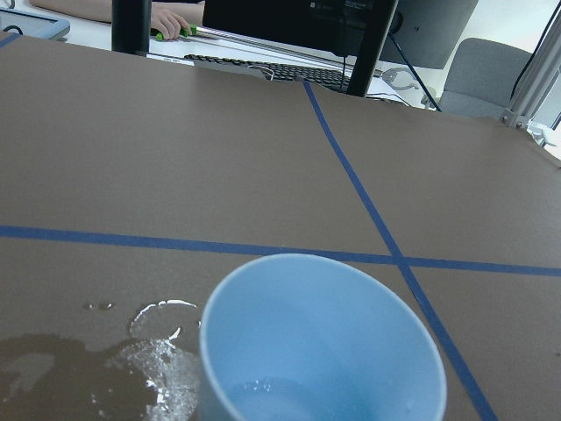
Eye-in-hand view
Operator: I'm trying to tell which is farther from the camera, the point at [95, 331] or the point at [230, 127]. Answer in a sentence.
Robot: Of the point at [95, 331] and the point at [230, 127], the one with the larger depth is the point at [230, 127].
Operator: I want to know how far the point at [275, 173] is from the camera. Tell me briefly.
Robot: The point at [275, 173] sits 38.4 cm from the camera.
Operator: Are the camera and the point at [182, 223] separated by more than 20 cm? Write 1 for yes and 0 for no.
Robot: 1
Operator: How much distance separates the camera from the point at [157, 269]? Answer in a sentence.
Robot: From the viewpoint of this photo, the point at [157, 269] is 24.9 cm away.
Operator: is the point at [443, 385] more distant from the lens than the point at [328, 146]
Write 1 for yes and 0 for no.
Robot: 0
Operator: Taking depth into account, what's the distance between the point at [157, 269] and the point at [443, 385]? Answer in a sentence.
Robot: The Euclidean distance from the point at [157, 269] to the point at [443, 385] measures 17.9 cm.
